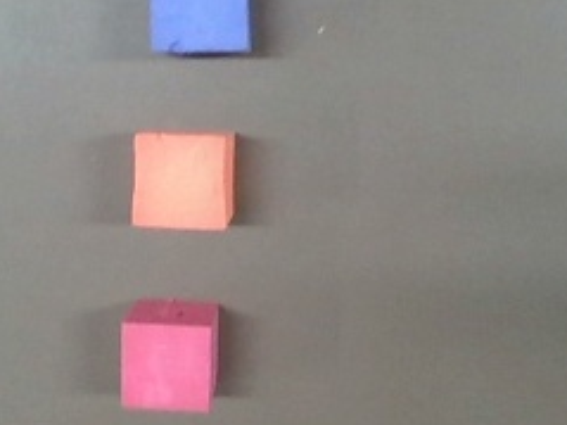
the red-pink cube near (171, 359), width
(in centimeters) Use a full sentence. Measured across, the red-pink cube near (171, 359) comes to 6.5 centimeters.
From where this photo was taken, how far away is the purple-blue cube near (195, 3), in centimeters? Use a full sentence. Along the camera's viewing axis, the purple-blue cube near (195, 3) is 58.5 centimeters out.
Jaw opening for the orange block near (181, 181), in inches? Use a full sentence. The true width of the orange block near (181, 181) is 2.6 inches.
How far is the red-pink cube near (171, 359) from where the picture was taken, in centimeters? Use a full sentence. Measured from the camera, the red-pink cube near (171, 359) is 61.4 centimeters away.
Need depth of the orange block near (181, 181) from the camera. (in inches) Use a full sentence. The orange block near (181, 181) has a depth from the camera of 23.6 inches.
